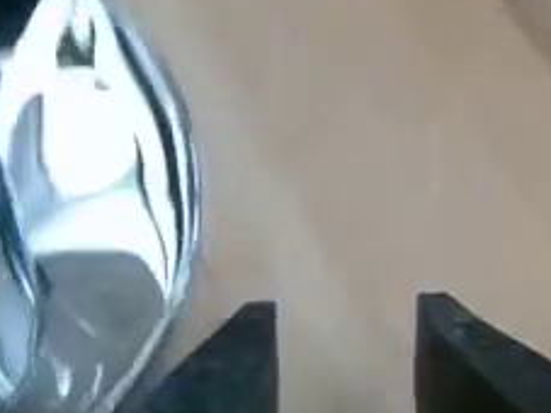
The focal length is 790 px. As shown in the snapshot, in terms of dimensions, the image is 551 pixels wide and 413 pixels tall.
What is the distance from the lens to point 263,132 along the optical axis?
0.474 ft

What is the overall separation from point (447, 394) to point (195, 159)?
67mm

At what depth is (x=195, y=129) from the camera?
14.2 cm

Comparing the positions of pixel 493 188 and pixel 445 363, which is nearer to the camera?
pixel 445 363

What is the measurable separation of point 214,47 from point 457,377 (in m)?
0.088

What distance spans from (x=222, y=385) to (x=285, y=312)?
0.170 feet

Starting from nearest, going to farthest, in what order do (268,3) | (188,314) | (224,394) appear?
(224,394)
(188,314)
(268,3)

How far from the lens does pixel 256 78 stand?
0.492 feet

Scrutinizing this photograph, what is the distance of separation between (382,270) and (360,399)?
0.076ft

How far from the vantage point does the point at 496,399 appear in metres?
0.075

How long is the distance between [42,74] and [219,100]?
0.104 ft

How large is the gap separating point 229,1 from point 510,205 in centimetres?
6.8

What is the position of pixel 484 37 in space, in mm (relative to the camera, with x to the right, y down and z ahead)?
(44, -35, 166)

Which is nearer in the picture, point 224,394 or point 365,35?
point 224,394

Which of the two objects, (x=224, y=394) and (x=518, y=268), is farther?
(x=518, y=268)

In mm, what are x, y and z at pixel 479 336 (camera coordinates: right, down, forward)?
(24, 15, 91)

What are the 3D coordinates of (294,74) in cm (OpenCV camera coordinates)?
(0.4, -2.5, 15.2)

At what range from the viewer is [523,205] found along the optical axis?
0.485 ft

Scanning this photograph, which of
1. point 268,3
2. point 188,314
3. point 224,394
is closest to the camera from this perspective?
point 224,394

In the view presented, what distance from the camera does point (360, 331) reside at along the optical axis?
130mm

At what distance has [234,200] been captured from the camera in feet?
0.449

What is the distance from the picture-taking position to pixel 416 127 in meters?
0.152

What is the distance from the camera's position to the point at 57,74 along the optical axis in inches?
5.40
